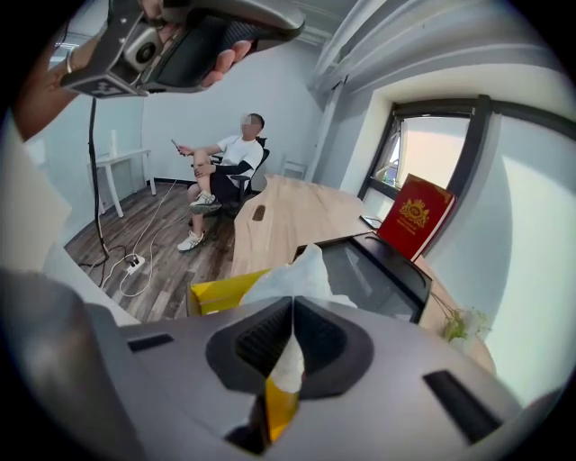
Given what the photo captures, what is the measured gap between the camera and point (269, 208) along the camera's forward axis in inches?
19.19

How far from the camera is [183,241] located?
103.8cm

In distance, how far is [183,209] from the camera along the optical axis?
1484 mm

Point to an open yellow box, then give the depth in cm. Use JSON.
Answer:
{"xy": [221, 291], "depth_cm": 16.6}

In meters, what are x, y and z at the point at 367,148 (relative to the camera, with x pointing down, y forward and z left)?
(-0.809, 1.153, -0.768)

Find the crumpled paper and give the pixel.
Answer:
(296, 275)

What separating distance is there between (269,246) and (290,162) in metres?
2.127

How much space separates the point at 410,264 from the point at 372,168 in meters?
1.359

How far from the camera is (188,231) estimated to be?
121.4 centimetres

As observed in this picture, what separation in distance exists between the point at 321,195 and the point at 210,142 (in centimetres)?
221.7

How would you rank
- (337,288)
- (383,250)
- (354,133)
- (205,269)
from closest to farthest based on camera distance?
(337,288) < (383,250) < (205,269) < (354,133)

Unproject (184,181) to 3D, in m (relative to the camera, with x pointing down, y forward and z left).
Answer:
(-0.851, 2.033, 1.944)

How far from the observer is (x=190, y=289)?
5.44 inches

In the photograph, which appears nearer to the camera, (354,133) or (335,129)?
(354,133)

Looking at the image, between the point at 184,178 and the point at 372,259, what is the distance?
291.1 centimetres

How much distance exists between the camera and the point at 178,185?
204.3 centimetres

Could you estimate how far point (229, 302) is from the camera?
0.176 m

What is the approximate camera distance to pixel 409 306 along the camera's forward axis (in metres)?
0.167

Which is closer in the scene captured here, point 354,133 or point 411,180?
point 411,180
